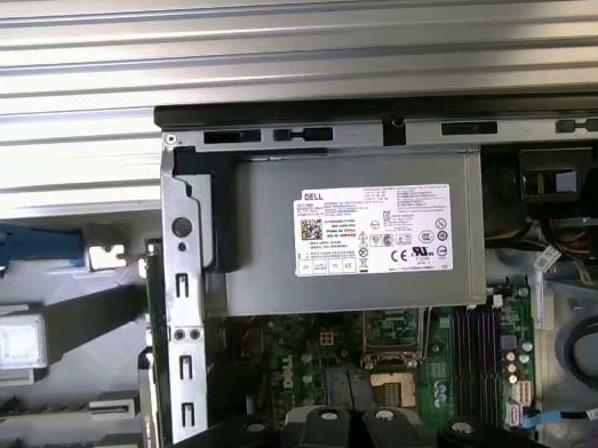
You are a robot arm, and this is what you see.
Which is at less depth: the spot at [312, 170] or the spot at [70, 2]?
The spot at [312, 170] is closer.
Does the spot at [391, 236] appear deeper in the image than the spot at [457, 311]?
no
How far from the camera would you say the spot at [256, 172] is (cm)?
Around 22.5cm.
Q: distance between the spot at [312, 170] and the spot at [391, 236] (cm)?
roughly 5.0cm
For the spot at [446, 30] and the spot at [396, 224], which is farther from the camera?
The spot at [446, 30] is further away.
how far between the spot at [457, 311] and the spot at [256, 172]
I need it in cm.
roughly 22.1cm
